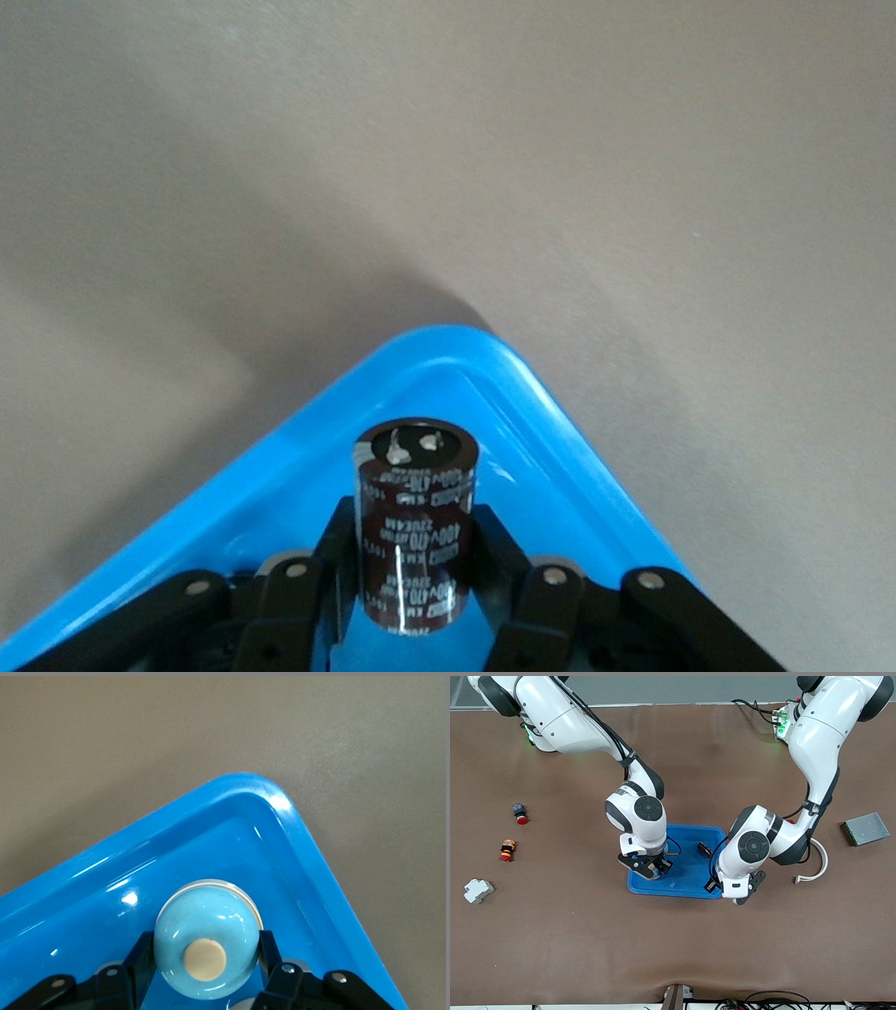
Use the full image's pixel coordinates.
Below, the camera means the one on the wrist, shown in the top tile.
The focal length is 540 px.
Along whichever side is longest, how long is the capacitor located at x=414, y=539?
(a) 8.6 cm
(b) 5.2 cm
b
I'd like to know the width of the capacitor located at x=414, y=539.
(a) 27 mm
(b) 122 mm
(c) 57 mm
a
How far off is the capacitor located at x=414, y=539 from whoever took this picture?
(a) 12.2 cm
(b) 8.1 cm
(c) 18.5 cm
a
